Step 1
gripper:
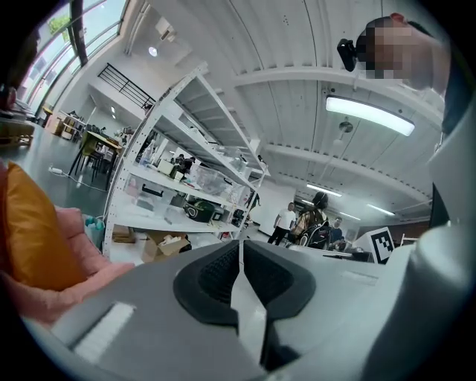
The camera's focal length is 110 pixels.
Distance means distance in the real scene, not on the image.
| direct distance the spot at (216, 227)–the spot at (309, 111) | 2.35 meters |
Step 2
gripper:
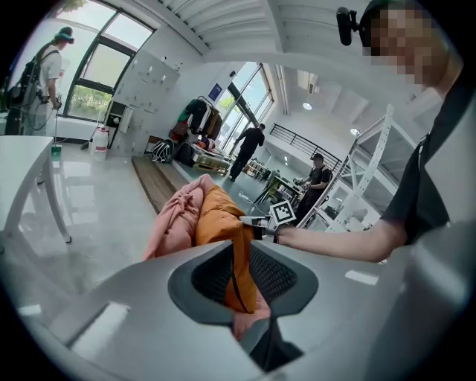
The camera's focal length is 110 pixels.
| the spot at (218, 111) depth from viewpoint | 2.78 meters |
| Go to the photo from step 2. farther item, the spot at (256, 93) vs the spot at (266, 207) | the spot at (256, 93) |
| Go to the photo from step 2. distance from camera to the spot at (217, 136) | 3.21 meters |
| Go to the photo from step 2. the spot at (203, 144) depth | 2.40 meters |
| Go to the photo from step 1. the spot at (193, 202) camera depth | 1.44 meters |
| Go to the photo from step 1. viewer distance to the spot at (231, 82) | 1.36 meters |
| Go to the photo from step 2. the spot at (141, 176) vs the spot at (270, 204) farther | the spot at (270, 204) |
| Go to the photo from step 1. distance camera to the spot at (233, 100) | 1.67 meters |
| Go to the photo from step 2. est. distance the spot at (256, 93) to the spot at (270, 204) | 4.85 meters |
